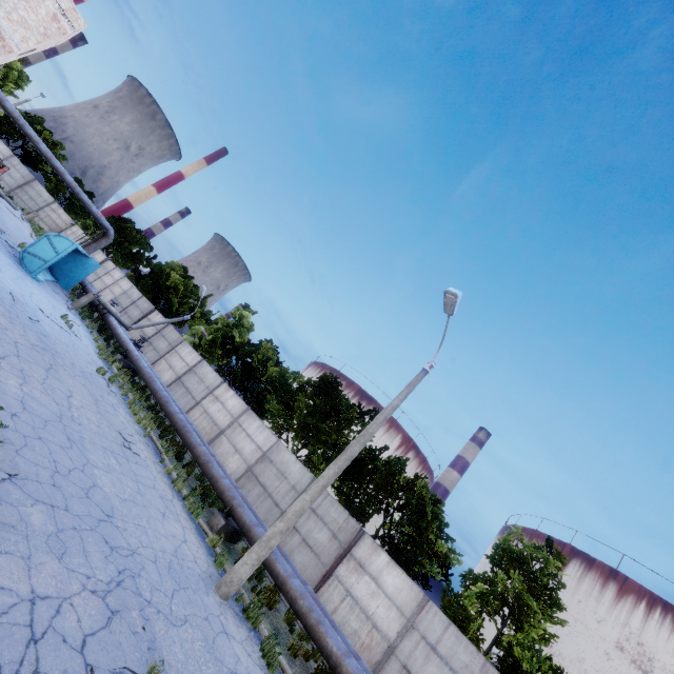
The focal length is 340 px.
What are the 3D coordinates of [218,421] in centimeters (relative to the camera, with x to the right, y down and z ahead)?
(-643, 460, 1828)

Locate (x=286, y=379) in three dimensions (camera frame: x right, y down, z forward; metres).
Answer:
(-3.08, 2.62, 20.72)

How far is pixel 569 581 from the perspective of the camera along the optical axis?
194ft

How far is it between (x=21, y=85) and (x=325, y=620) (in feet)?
200

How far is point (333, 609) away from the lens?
38.5 ft

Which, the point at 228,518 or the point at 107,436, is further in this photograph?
the point at 228,518

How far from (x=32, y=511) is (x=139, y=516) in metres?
3.19

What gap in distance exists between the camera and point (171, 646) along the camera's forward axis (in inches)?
219

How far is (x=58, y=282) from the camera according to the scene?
2306 cm

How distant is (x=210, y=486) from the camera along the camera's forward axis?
1402 cm

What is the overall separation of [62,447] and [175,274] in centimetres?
2795

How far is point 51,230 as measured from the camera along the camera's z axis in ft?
148

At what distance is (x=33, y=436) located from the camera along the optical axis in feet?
22.6

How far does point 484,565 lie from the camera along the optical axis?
247 ft

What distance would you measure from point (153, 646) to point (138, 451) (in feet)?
24.3

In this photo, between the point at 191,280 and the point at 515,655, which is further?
the point at 191,280

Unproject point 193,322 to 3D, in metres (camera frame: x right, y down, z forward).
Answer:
(-14.34, -1.42, 33.62)

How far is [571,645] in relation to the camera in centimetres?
5284

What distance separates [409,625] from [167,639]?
28.2 feet

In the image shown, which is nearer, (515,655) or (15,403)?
(15,403)

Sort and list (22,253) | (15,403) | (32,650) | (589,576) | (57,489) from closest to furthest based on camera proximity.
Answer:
1. (32,650)
2. (57,489)
3. (15,403)
4. (22,253)
5. (589,576)

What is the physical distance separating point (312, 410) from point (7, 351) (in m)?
13.5

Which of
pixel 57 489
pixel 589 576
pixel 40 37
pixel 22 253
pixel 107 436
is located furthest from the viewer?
pixel 589 576
